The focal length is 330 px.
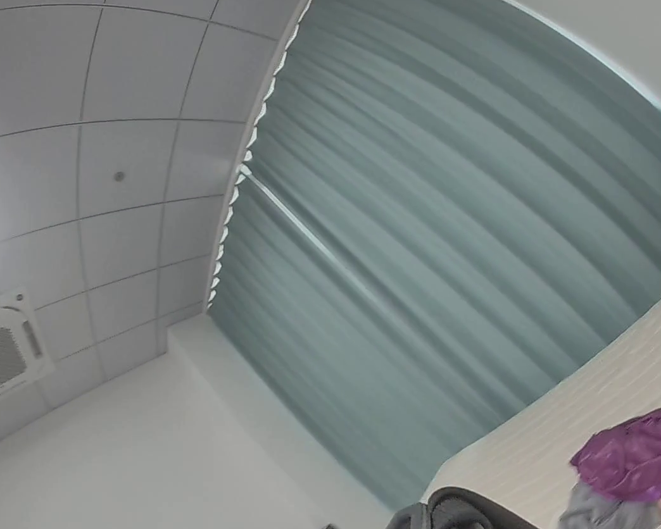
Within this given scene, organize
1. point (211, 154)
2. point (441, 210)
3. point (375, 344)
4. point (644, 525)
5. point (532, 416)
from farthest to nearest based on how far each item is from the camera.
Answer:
point (211, 154) → point (375, 344) → point (441, 210) → point (532, 416) → point (644, 525)

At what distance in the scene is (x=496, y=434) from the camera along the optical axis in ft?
4.013

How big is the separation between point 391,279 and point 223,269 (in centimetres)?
183.5

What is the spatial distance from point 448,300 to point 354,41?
1583 mm

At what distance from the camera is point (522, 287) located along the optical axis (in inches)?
54.72

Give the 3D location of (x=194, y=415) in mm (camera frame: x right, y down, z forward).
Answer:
(-1365, 1350, 2927)

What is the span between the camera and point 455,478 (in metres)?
1.174

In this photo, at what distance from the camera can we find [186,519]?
219.8 centimetres

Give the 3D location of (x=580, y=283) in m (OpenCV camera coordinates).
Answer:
(1.109, 0.040, 1.197)

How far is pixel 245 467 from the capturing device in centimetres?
266.3

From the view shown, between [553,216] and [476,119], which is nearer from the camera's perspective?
[553,216]

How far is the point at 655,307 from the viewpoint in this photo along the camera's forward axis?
0.764m

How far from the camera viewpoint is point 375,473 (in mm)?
2391

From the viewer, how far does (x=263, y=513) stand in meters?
2.382

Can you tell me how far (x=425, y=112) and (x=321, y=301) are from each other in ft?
4.497

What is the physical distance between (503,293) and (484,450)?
2.541 ft

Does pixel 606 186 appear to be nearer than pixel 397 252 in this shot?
Yes

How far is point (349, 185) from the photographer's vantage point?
1.987 m

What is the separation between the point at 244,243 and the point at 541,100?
230.6cm

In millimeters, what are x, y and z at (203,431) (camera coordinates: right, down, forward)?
(-1266, 1475, 2830)

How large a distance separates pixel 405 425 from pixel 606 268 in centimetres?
164.5

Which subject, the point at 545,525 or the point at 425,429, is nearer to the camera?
the point at 545,525

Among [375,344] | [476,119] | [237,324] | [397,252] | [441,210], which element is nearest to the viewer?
[476,119]
